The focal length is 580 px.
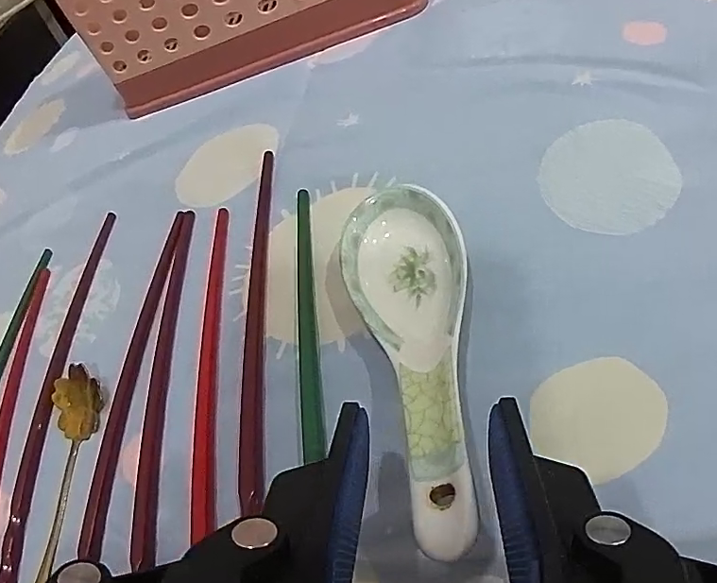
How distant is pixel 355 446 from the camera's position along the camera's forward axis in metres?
0.106

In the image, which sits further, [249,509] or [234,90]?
[234,90]

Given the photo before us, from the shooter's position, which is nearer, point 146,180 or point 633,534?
point 633,534

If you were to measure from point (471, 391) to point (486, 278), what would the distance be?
3.6 cm

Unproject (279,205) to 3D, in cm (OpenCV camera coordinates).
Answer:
(-3.1, -3.3, 22.2)

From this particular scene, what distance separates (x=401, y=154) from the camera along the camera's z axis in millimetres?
212

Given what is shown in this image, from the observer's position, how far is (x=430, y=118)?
0.219m

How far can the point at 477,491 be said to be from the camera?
137 millimetres

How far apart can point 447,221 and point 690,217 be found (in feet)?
0.243

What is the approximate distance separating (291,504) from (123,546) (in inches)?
4.31

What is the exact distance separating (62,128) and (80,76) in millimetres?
78

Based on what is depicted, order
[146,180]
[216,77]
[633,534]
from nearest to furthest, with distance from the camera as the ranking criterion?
[633,534] → [146,180] → [216,77]

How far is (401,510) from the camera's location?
0.142 m

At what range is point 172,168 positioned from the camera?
26.7 cm

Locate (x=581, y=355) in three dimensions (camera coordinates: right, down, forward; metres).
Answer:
(0.058, 0.017, 0.146)

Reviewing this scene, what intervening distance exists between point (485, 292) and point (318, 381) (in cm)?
5.5

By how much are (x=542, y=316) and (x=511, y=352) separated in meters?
0.014

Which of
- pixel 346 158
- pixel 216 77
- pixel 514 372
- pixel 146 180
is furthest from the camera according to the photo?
pixel 216 77

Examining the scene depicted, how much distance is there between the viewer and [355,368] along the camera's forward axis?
0.170 m

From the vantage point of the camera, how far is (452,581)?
0.127 m

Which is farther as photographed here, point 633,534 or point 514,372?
point 514,372

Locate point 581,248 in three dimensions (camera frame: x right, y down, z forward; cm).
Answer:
(6.5, -1.3, 16.3)

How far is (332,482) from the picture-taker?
9.2cm
